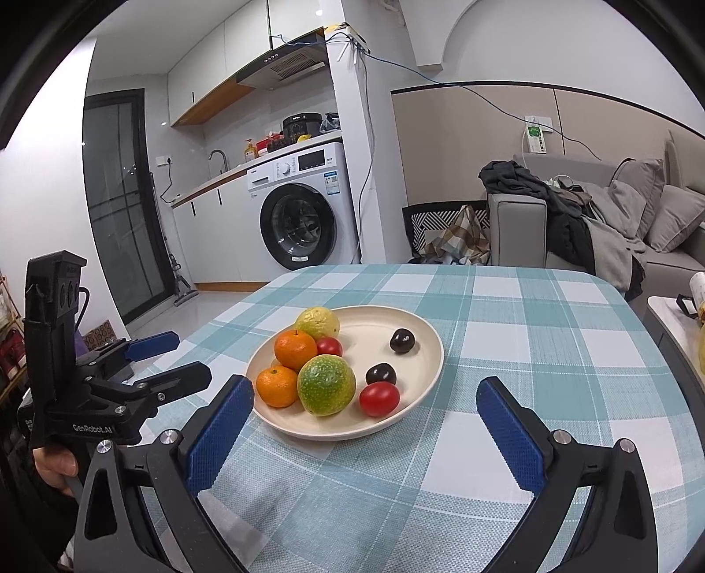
Prompt: What is the depth value of the surface at (x=368, y=165) in metres?
Response: 1.112 m

Prompt: Distance of the surface at (x=368, y=165) relative to the surface at (x=349, y=288) in metres?
Response: 0.878 m

Prompt: Which of these two is further from the camera: the surface at (x=589, y=279), the surface at (x=575, y=197)?
Response: The surface at (x=575, y=197)

Prompt: Compute the depth of the surface at (x=220, y=95) in camera coordinates. Answer in metres.
Response: 1.442 m

